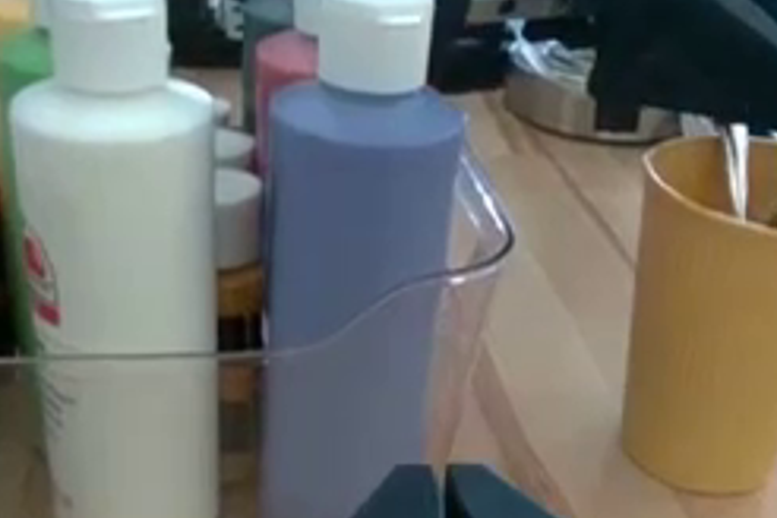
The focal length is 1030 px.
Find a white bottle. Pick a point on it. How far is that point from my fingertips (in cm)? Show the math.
Where the fingertips would meet: at (465, 513), depth ≈ 10.9 cm
White bottle: at (112, 127), depth ≈ 22.9 cm
Ahead = object depth - fingertip depth = 22.9 - 10.9 = 12.0 cm
Right of the fingertips ≈ -6.7 cm
Down from the fingertips ≈ -6.6 cm
Straight-line distance = √(ahead² + right² + down²) = √(12.0² + (-6.7)² + (-6.6)²) = 15.2 cm
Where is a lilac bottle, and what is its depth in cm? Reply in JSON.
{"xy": [364, 134], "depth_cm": 24.1}
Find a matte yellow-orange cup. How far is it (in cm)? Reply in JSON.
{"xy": [753, 289], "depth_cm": 30.2}
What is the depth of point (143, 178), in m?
0.233
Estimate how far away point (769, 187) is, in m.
0.343
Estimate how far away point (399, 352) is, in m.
0.265
